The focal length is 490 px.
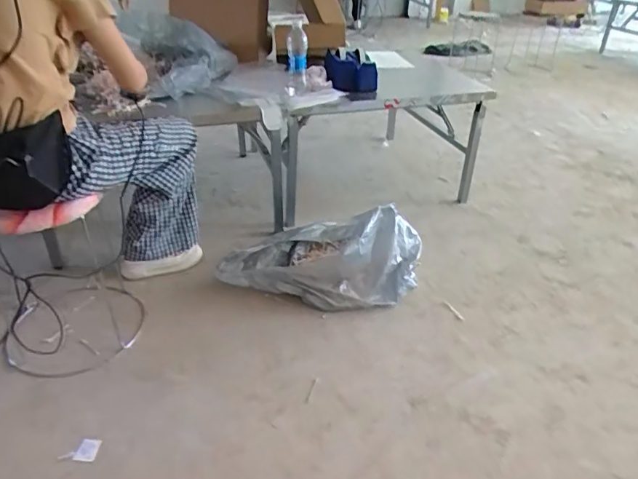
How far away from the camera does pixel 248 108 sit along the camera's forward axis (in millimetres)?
1465

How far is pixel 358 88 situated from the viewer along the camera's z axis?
5.331 ft

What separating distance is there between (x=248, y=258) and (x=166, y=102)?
54.2 cm

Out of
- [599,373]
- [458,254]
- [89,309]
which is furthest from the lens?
[458,254]

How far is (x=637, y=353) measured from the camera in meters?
1.311

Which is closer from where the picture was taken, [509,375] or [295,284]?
[509,375]

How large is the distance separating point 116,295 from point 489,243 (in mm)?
1280

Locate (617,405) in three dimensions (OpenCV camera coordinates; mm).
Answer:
(701, 391, 1149)

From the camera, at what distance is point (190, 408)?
44.56 inches

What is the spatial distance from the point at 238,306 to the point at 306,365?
0.294 metres

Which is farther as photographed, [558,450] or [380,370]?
[380,370]

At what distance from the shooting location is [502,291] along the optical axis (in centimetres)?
153.4

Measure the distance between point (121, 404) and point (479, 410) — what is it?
33.12 inches

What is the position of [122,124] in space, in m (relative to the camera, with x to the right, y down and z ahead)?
(-0.481, -0.282, 1.197)

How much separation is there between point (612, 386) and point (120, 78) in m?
1.576

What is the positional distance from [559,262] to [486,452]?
92.4 cm

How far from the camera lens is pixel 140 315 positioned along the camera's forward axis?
1404 millimetres

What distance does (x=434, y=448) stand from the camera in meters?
1.050

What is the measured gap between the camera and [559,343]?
50.35 inches

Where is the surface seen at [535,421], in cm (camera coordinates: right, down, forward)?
(50.4, 42.4, 113.8)

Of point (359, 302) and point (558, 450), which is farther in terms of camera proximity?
point (359, 302)

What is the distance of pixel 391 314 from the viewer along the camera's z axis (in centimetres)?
142.4

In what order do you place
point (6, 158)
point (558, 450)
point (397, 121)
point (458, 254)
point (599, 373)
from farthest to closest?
point (397, 121) > point (458, 254) > point (599, 373) > point (558, 450) > point (6, 158)
